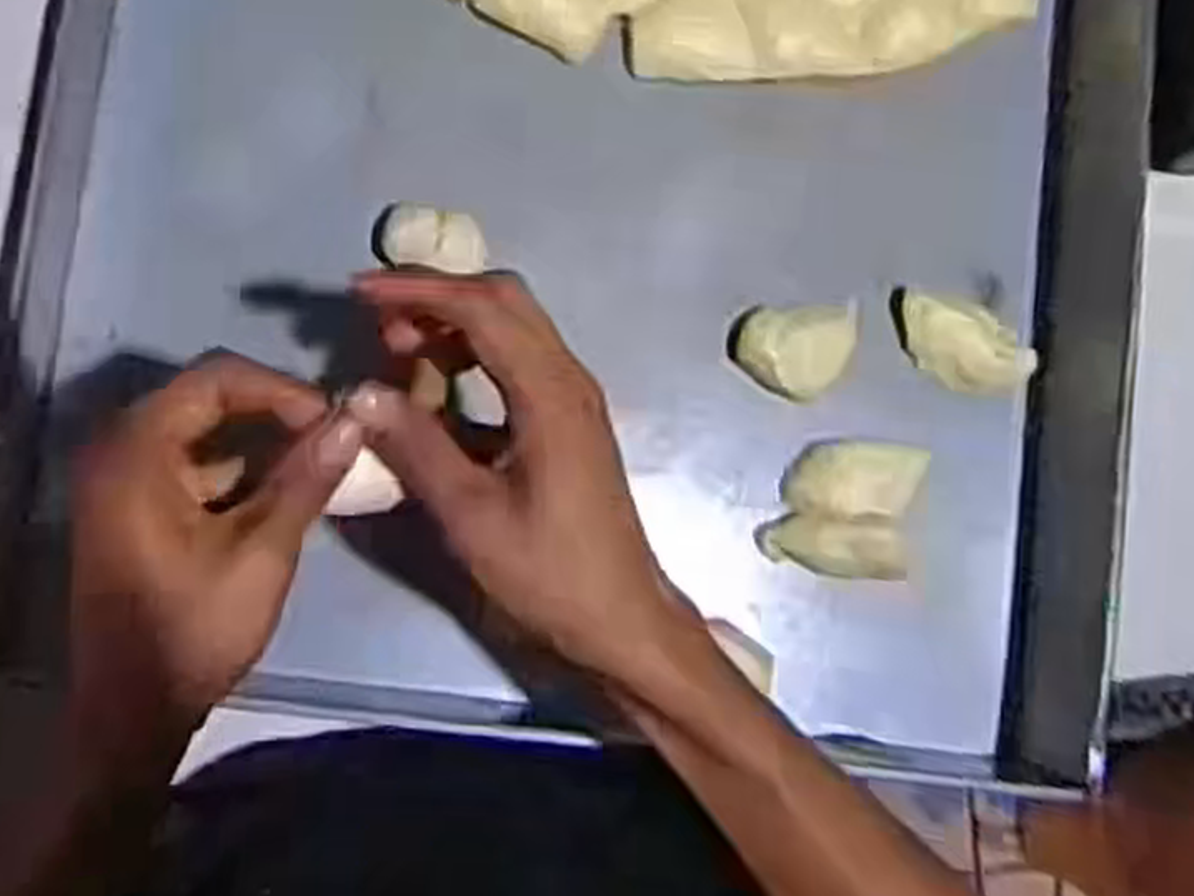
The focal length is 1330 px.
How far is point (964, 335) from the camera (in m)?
0.59
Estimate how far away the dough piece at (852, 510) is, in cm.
58.0
